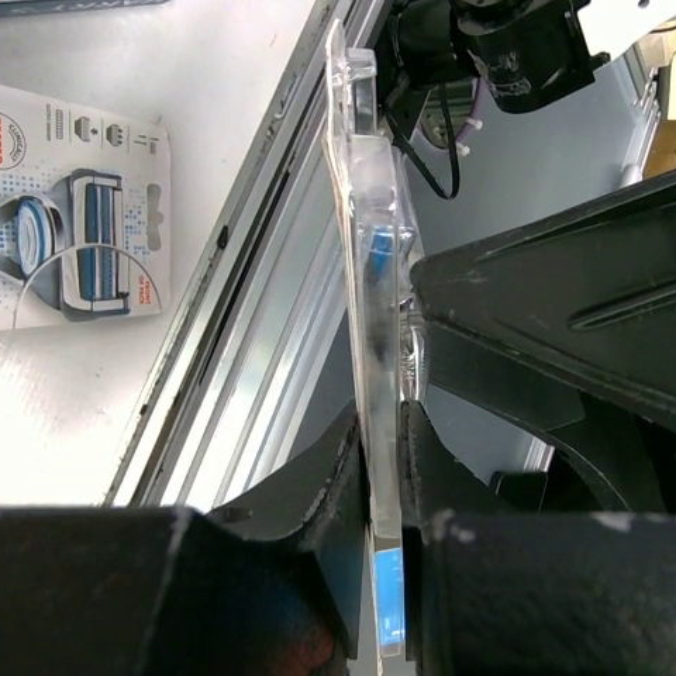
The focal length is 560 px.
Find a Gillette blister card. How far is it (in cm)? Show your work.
Pixel: (65, 182)
Opposite edges: (66, 102), (66, 323)
Size in the image = 323 - 102 = 221 px
Actual size ≈ 10.4 cm
Distance = focal length * actual size / size in the image = 560 * 10.4 / 221 = 26.4 cm
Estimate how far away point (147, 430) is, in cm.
33.5
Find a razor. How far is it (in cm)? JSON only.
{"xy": [78, 214], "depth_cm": 26.7}
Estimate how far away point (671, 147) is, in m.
1.147
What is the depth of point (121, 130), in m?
0.278
